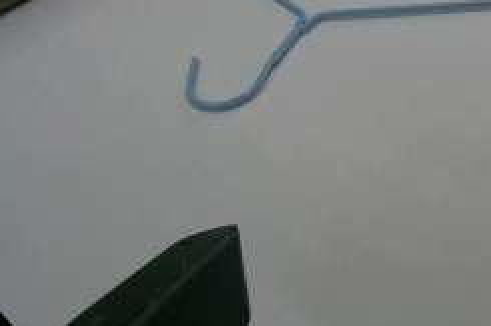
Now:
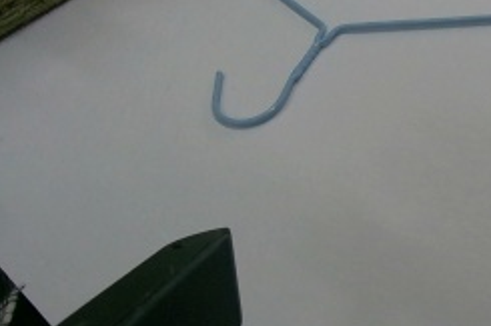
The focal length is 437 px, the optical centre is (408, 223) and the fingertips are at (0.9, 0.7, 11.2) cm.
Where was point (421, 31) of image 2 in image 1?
[402, 17]
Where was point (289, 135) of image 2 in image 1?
[267, 118]
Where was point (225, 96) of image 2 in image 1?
[200, 81]
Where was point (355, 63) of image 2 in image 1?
[336, 49]
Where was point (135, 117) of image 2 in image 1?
[107, 102]
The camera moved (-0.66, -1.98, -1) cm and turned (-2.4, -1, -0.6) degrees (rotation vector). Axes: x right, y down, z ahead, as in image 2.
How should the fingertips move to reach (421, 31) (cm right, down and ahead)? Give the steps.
In image 1: (402, 17)
Lens distortion: small
With the camera's turn undone = (402, 17) rotated by (2.4, 1, 0.6) degrees = (412, -6)
Parallax in y = -6 − 31 = -37 px
Pixels from centre = -6 − 223 = -229 px
Depth = (focal length × move down − pixels from centre × move ahead) / parallax = (437 × (-1.98) − (-229) × (-1)) / (-37) = (-865.26 − 229) / (-37) = -1094.26 / (-37) = 29.6 cm
Right of the camera = (x − centre x) × depth / focal length = (421 − 408) × 29.6 / 437 = 0.9 cm
Down from the camera = (y − centre y) × depth / focal length = (31 − 223) × 29.6 / 437 = -13.0 cm
From the fingertips = (right, down, depth) − fingertips = (0.9, -13.0, 29.6) − (0.9, 0.7, 11.2) = (0.0, -13.7, 18.4) cm
Between the fingers? no
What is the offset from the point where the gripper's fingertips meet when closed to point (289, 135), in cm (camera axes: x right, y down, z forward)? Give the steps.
In image 1: (267, 118)
Lens distortion: small
With the camera's turn undone = (267, 118) rotated by (2.4, 1, 0.6) degrees = (275, 98)
Parallax in y = 98 − 135 = -37 px
Pixels from centre = 98 − 223 = -125 px
Depth = (focal length × move down − pixels from centre × move ahead) / parallax = (437 × (-1.98) − (-125) × (-1)) / (-37) = (-865.26 − 125) / (-37) = -990.26 / (-37) = 26.8 cm
Right of the camera = (x − centre x) × depth / focal length = (289 − 408) × 26.8 / 437 = -7.3 cm
Down from the camera = (y − centre y) × depth / focal length = (135 − 223) × 26.8 / 437 = -5.4 cm
From the fingertips = (right, down, depth) − fingertips = (-7.3, -5.4, 26.8) − (0.9, 0.7, 11.2) = (-8.2, -6.1, 15.6) cm
Between the fingers? no
